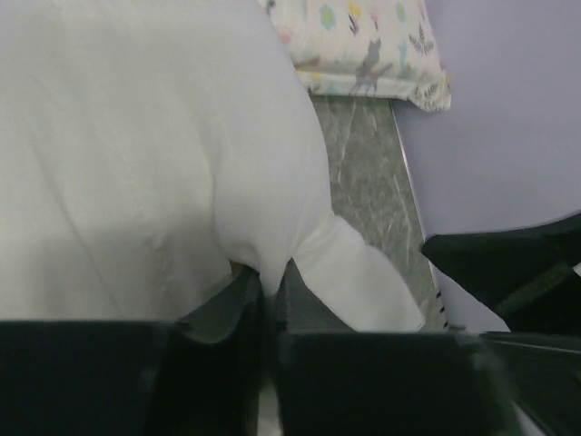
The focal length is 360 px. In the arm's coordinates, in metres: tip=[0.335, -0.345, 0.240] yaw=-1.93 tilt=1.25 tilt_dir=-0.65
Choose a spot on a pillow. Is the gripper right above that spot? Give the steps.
Pillow: pixel (359, 47)
Where the gripper would land: (122, 287)
Gap right in the image ≈ 0.216 m
Gap up in the image ≈ 0.306 m
Image right, in the arm's axes = (cos(yaw), sin(yaw)) = (cos(-1.93), sin(-1.93)) = (-0.352, -0.936)
Image up, in the arm's axes = (-sin(yaw), cos(yaw)) = (0.936, -0.352)
Move = gap right × image right + gap up × image up = 0.216 × (-0.352, -0.936) + 0.306 × (0.936, -0.352) = (0.210, -0.310) m
New position = tip + move = (0.335, -0.345) + (0.210, -0.310) = (0.545, -0.655) m
Distance to move = √(0.210² + (-0.310)²) = 0.374 m
Lined up (within 0.02 m)? 0.374 ≥ 0.02, so no
